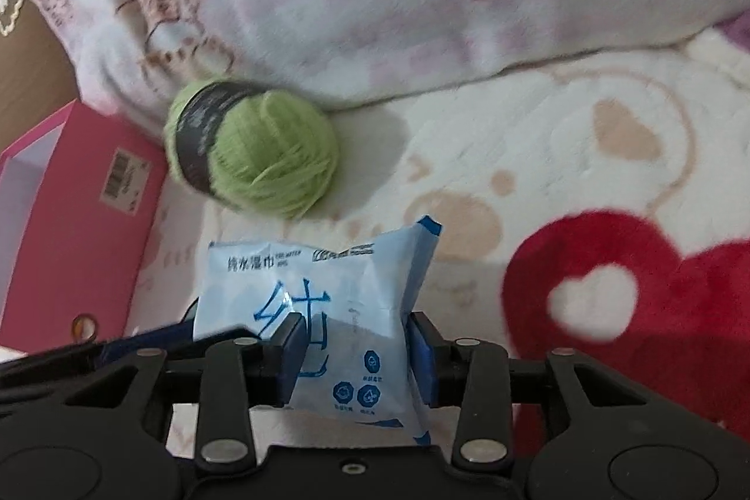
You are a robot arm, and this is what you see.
8.5 centimetres wide hole, the yarn at (243, 142) pass or not
Write 1 for yes and 0 for no. -> 1
What depth does the camera see the yarn at (243, 142) at? -> 21.4 centimetres
Is the blue pack or the box the nearer one? -> The blue pack
